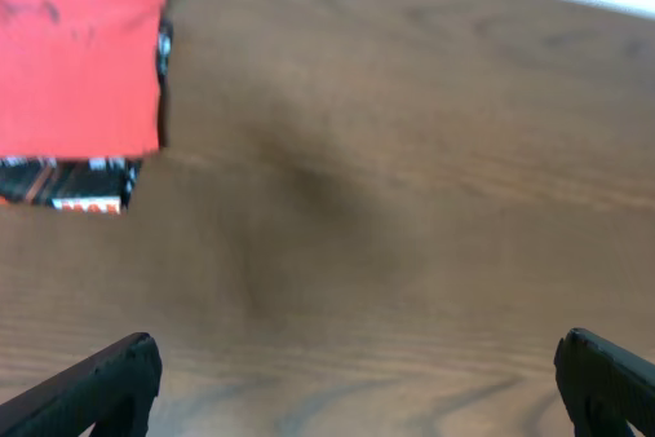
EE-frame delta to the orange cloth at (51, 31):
left 254 mm, up 50 mm and forward 297 mm
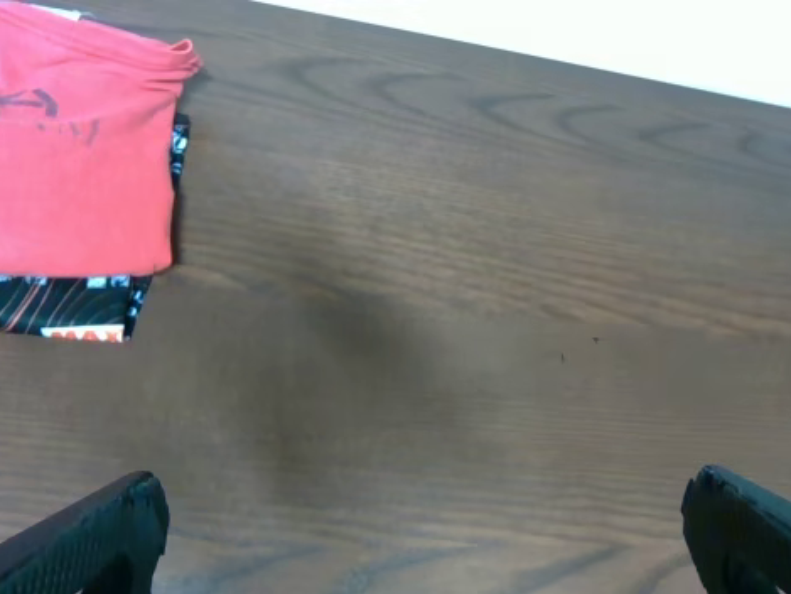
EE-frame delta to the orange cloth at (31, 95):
left 281 mm, up 36 mm and forward 337 mm
